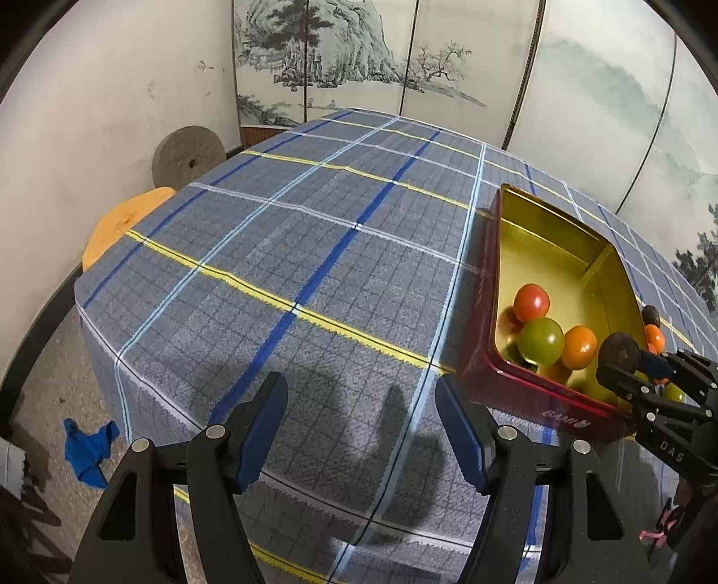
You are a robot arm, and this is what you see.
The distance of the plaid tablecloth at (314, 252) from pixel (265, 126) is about 1.503 meters.
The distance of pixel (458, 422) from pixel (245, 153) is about 0.441 meters.
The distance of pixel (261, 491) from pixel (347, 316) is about 0.129 meters.
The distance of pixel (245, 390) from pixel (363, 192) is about 0.242 meters.
